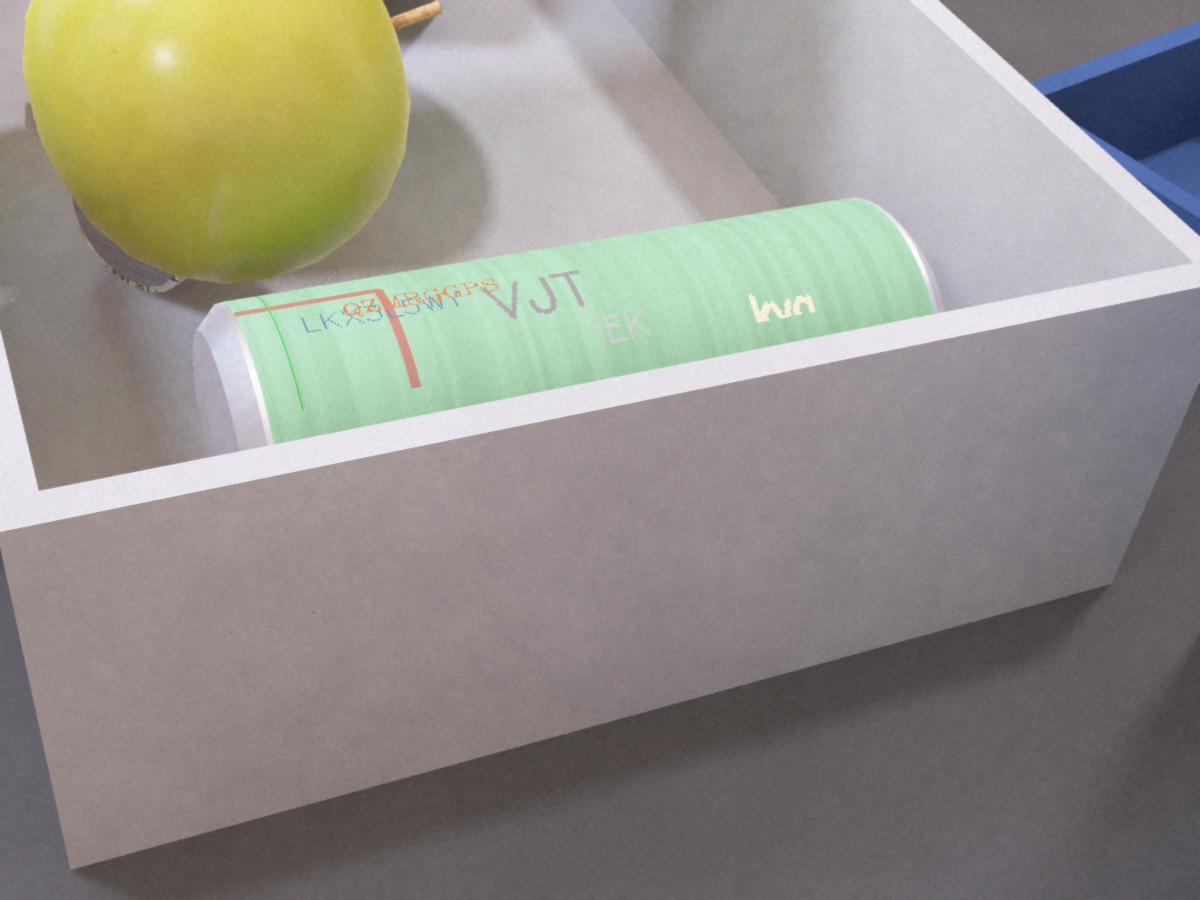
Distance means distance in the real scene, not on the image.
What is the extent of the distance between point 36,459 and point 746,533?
0.14 metres

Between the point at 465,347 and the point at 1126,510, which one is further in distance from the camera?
the point at 1126,510

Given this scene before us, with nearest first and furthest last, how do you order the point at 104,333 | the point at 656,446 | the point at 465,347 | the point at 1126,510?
the point at 656,446
the point at 465,347
the point at 1126,510
the point at 104,333

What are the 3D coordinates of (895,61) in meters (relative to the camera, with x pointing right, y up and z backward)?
(0.063, 0.082, -0.350)

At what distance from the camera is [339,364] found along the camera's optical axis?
270 mm

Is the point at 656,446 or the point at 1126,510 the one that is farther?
the point at 1126,510

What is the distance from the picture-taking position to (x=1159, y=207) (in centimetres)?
29.0

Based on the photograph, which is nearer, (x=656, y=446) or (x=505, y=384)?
(x=656, y=446)

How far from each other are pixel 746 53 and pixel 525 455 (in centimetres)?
20.6

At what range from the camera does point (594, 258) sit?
0.30m

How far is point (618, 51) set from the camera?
18.11 inches

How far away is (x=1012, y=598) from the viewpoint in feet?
1.03

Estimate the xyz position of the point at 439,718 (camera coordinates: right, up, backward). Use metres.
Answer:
(-0.026, -0.044, -0.270)

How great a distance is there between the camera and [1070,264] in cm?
30.9

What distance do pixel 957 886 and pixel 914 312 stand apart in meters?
0.10

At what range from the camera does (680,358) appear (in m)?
0.29

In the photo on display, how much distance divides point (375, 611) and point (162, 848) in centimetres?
5.6

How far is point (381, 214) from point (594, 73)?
0.296 ft

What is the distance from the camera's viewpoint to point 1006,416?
10.85 inches

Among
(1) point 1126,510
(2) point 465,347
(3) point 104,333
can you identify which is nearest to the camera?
(2) point 465,347

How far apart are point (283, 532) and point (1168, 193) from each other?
22.9 cm

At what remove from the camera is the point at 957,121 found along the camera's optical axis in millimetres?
333

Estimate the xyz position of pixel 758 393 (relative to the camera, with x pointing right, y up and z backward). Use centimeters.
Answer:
(2.4, 0.8, -24.7)
